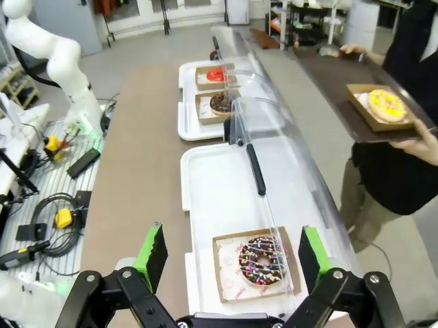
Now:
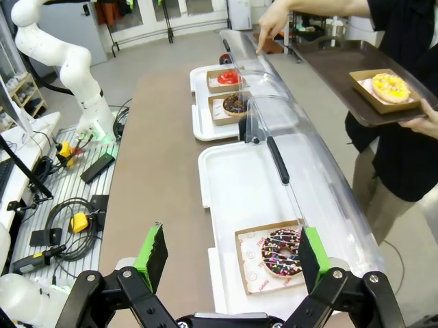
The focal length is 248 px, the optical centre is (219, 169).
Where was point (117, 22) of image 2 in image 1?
[113, 12]
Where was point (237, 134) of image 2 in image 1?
[222, 135]
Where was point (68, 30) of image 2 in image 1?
[63, 19]
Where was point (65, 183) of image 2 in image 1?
[51, 177]
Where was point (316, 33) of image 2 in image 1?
[313, 30]
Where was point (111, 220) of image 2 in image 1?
[95, 218]
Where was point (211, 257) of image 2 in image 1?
[187, 263]
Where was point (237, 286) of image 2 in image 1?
[213, 293]
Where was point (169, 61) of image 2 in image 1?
[163, 53]
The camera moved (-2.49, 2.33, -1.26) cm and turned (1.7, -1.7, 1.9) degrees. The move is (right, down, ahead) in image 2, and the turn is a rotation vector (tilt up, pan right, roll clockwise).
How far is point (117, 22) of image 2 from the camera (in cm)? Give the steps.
In image 1: (113, 12)
Lens distortion: too large to triangulate
Estimated depth: about 355.0 cm
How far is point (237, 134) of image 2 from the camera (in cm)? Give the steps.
In image 1: (222, 135)
Lens distortion: small
Without the rotation = (222, 135) rotated by (-1.7, 1.7, -1.9) degrees = (228, 142)
Parallax in x = 228 - 237 = -9 px, too small to triangulate
Estimated depth: about 68.0 cm
